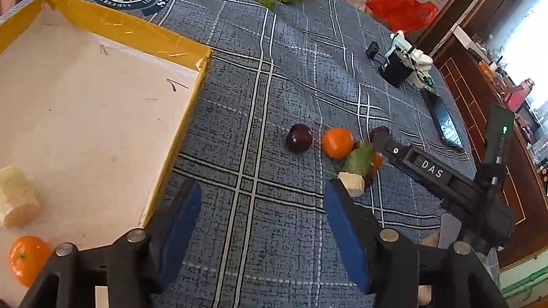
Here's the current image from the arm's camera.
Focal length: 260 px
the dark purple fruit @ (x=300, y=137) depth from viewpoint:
253 mm.
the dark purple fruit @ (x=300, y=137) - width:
26 mm.
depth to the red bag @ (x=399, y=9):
1045 mm.
